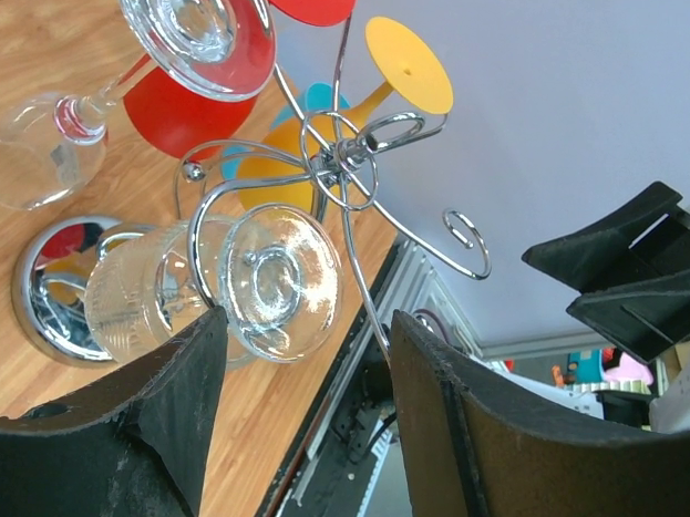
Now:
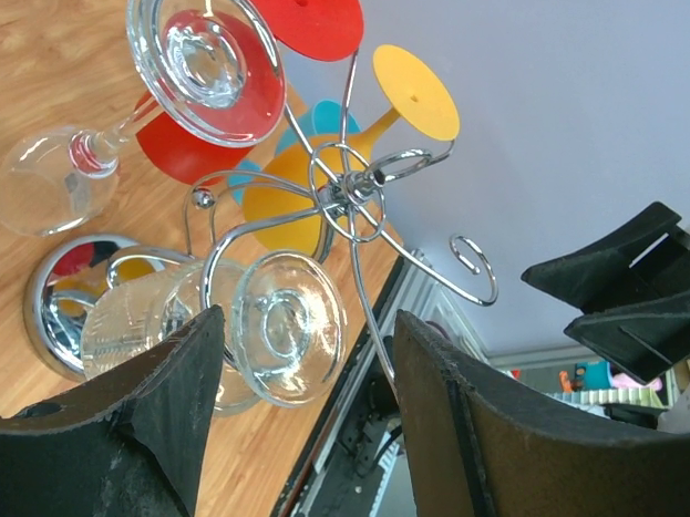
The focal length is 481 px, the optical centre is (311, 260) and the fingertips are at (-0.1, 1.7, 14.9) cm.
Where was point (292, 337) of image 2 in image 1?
[282, 294]
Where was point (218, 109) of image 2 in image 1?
[209, 63]
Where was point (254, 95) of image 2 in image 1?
[244, 47]
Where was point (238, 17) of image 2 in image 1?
out of view
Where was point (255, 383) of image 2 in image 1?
[245, 339]
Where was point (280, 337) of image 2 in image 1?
[272, 293]
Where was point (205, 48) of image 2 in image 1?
[193, 1]
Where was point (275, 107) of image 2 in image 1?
[266, 59]
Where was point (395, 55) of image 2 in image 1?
[389, 27]
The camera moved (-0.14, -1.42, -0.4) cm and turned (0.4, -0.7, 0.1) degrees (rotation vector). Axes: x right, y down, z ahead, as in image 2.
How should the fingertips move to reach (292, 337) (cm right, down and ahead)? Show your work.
In image 1: (282, 294)
Lens distortion: small
With the camera's turn undone = (282, 294) rotated by (-0.4, 0.7, -0.1) degrees = (288, 297)
Shift in y = 297 - 337 = -40 px
Pixels from centre = 297 - 260 = 37 px
Depth = (focal length * move down - pixels from centre * move ahead) / shift = (481 * (-1.42) - 37 * (-0.4)) / (-40) = (-683.02 - (-14.8)) / (-40) = -668.22 / (-40) = 16.7 cm
Right of the camera = (x - centre x) * depth / focal length = (292 - 311) * 16.7 / 481 = -0.7 cm
Down from the camera = (y - centre y) * depth / focal length = (337 - 260) * 16.7 / 481 = 2.7 cm
Offset = (right, down, depth) - fingertips = (-0.7, 2.7, 16.7) - (-0.1, 1.7, 14.9) = (-0.6, 1.0, 1.8) cm
Between the fingers? no
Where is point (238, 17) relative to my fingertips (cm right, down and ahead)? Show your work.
In image 1: out of view, so can't triangulate
Depth ≈ 18.7 cm
Right of the camera ≈ -2.8 cm
Down from the camera ≈ -9.6 cm
Offset = (right, down, depth) - fingertips = (-2.8, -9.6, 18.7) - (-0.1, 1.7, 14.9) = (-2.7, -11.3, 3.8) cm
Between the fingers? no
